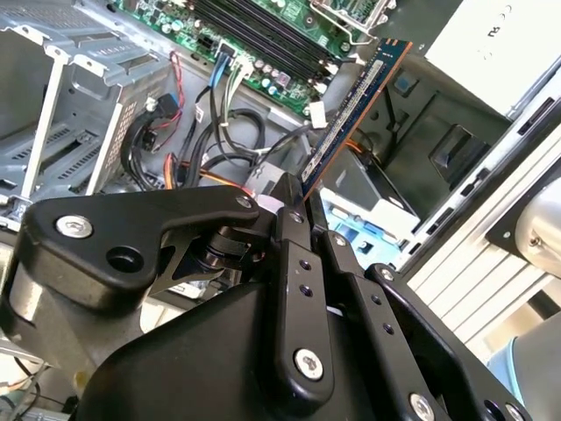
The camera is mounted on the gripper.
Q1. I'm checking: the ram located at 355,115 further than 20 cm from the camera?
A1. no

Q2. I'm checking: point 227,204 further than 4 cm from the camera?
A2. yes

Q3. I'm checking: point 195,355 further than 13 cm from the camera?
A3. no

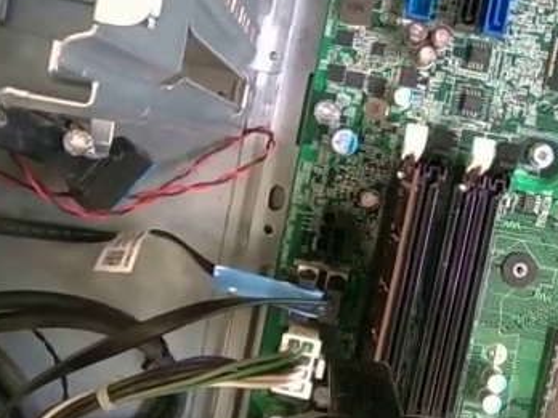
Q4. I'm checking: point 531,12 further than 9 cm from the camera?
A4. yes

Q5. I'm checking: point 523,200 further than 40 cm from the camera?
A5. no

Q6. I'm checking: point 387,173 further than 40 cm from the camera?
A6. no

